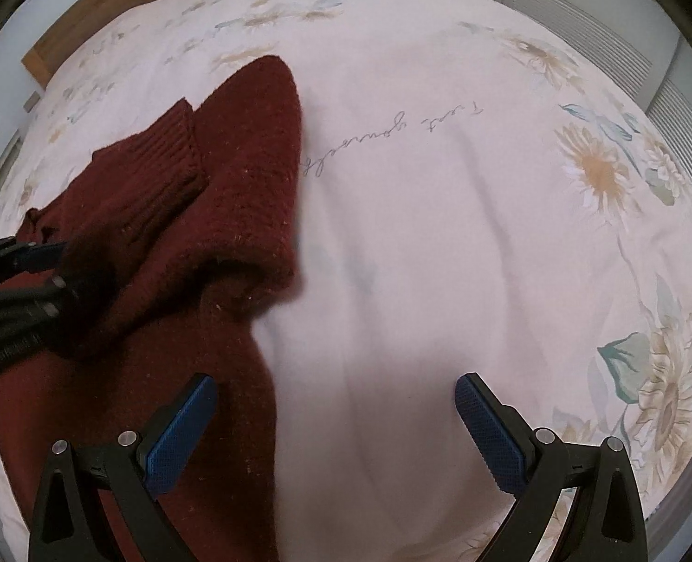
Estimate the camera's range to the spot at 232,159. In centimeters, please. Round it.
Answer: 13cm
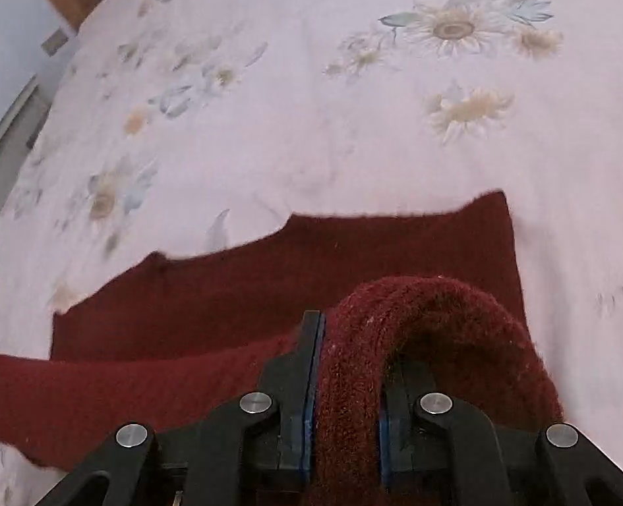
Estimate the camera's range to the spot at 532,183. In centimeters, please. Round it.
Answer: 27cm
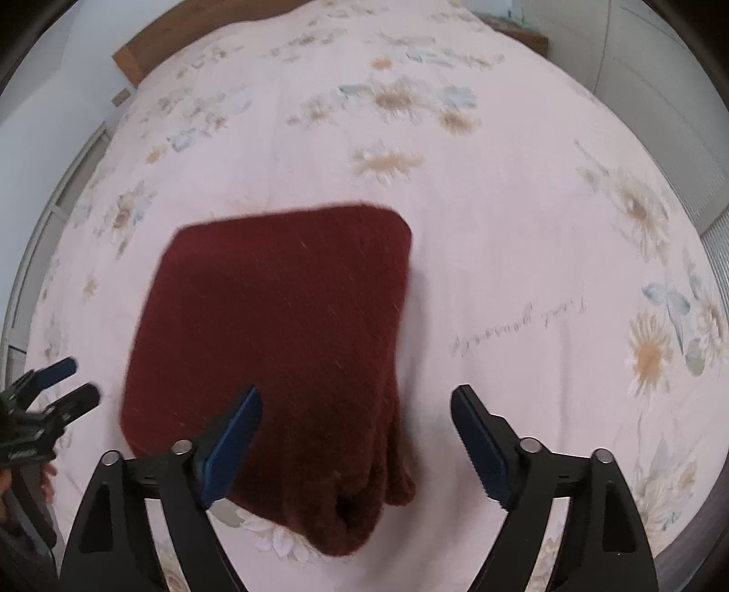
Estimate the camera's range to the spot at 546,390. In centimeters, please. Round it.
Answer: 18cm
